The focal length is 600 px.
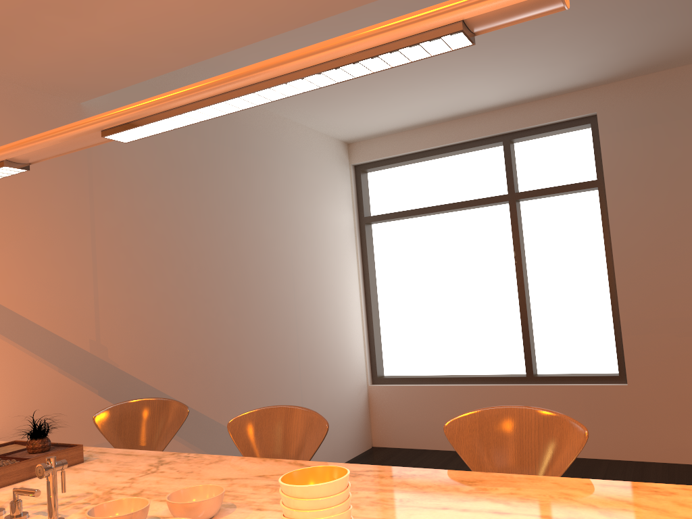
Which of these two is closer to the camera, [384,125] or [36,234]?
[36,234]

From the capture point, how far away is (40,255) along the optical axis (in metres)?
2.96

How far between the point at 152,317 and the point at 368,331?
9.19ft

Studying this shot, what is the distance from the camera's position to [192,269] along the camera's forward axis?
3.88 meters

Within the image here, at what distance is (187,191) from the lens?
392 cm

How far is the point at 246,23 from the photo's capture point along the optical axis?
2511 mm

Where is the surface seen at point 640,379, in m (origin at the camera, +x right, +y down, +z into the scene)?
(2.30, 0.93, 4.67)

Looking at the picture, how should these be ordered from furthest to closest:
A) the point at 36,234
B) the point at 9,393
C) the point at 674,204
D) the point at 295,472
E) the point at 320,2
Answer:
the point at 674,204
the point at 36,234
the point at 9,393
the point at 320,2
the point at 295,472

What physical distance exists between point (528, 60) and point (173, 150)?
2.52m

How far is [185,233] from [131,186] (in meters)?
0.49

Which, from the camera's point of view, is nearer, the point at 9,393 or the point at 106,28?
the point at 106,28

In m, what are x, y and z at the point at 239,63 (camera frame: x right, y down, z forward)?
(-0.69, -1.27, 3.89)

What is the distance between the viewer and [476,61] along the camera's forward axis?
416cm

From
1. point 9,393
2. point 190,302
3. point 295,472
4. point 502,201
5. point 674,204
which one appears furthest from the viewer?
point 502,201

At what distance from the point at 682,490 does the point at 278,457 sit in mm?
1258

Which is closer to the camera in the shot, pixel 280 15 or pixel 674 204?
pixel 280 15

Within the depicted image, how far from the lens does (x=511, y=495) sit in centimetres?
140

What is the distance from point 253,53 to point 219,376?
6.91 feet

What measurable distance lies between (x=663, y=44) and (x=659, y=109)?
66 cm

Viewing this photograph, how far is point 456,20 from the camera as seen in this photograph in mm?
997

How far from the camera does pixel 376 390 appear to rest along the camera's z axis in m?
5.81

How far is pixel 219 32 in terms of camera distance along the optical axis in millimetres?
2566

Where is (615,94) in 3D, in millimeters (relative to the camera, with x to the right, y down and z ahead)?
(2167, -1321, 4810)
